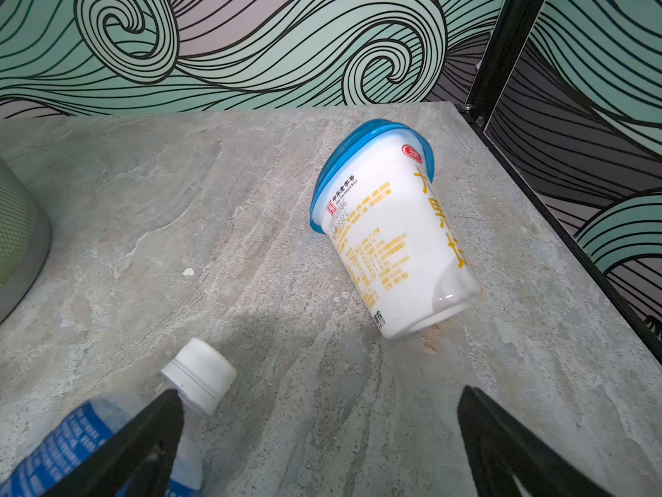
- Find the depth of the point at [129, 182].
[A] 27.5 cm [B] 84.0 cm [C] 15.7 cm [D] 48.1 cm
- A
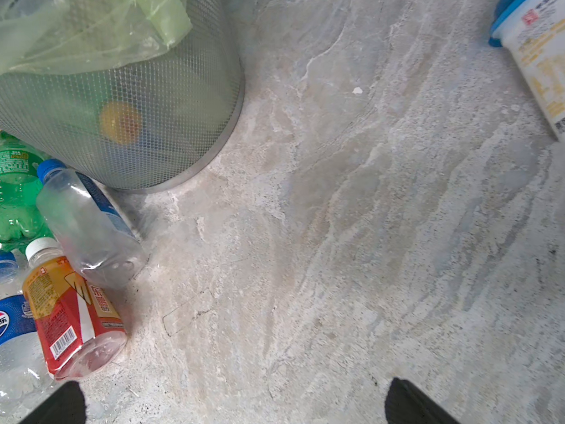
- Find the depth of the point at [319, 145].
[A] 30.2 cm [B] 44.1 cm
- A
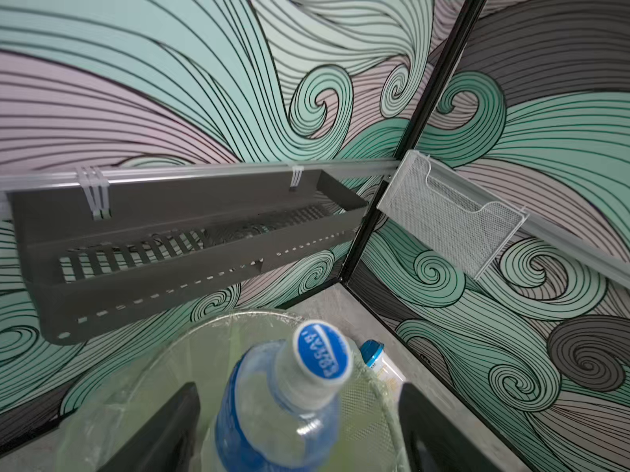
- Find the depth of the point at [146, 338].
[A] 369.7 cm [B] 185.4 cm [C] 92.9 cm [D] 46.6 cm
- D
